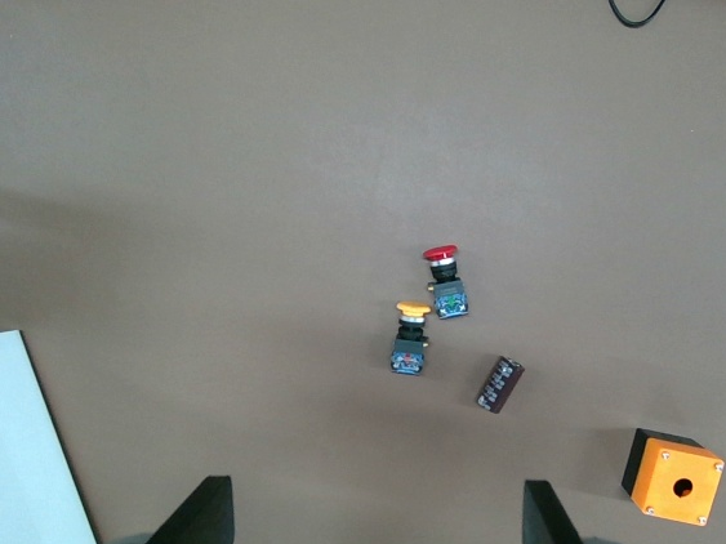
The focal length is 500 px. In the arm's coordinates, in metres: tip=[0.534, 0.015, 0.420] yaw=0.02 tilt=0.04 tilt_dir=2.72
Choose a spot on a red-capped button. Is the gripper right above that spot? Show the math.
Red-capped button: pixel (442, 252)
Spot straight below the gripper: (414, 328)
Offset right in the picture ≈ 0.033 m
Offset up in the picture ≈ 0.085 m
Picture right, in the arm's axes = (cos(yaw), sin(yaw)) = (cos(0.02), sin(0.02)) = (1.000, 0.020)
Picture up, in the arm's axes = (-sin(yaw), cos(yaw)) = (-0.020, 1.000)
Move = offset right * picture right + offset up * picture up = 0.033 * (1.000, 0.020) + 0.085 * (-0.020, 1.000) = (0.031, 0.086) m
Goal = tip + move = (0.534, 0.015) + (0.031, 0.086) = (0.565, 0.101) m
Distance to move = sqrt(0.031^2 + 0.086^2) = 0.091 m
Lined up (within 0.02 m)? 0.091 >= 0.02, so no
